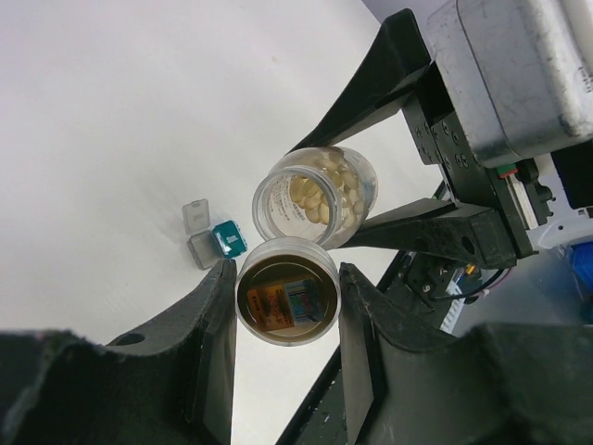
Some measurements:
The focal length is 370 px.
**Measure the sideways offset of the bottle at column 316, row 197 from the jaws. In centimeters, please.**
1 centimeter right.

